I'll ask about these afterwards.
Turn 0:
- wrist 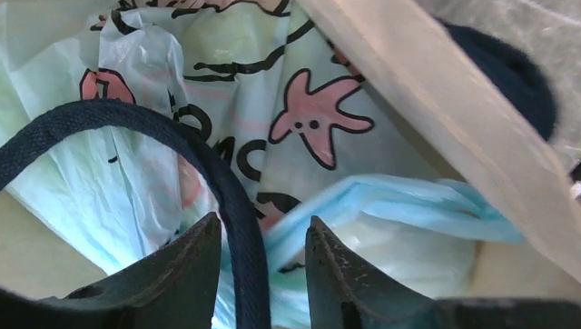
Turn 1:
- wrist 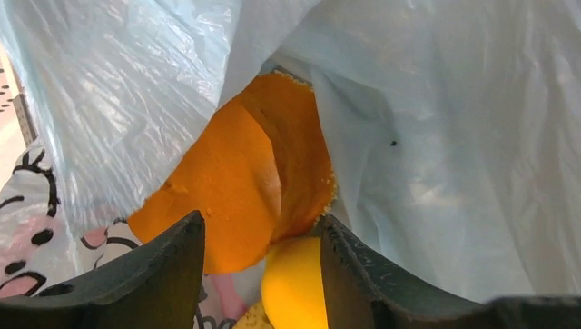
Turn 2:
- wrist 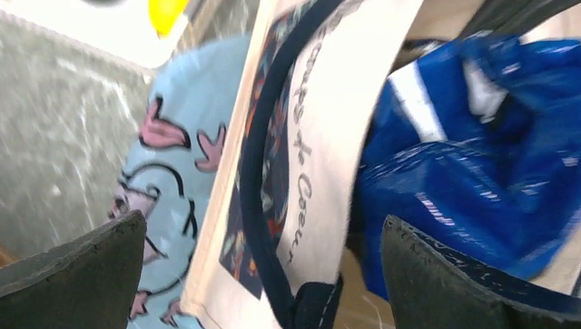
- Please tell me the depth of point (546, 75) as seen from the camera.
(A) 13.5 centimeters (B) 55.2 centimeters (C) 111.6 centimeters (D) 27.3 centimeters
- A
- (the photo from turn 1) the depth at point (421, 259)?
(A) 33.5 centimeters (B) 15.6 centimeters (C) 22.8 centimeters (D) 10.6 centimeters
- C
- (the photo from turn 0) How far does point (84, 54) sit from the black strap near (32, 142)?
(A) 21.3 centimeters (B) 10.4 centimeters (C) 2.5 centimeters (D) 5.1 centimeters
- D
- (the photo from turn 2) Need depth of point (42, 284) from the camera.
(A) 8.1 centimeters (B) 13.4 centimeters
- A
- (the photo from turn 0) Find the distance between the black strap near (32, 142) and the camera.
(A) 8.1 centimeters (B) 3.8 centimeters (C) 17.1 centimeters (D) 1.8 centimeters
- C
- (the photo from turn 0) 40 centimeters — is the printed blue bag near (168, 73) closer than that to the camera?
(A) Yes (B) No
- A
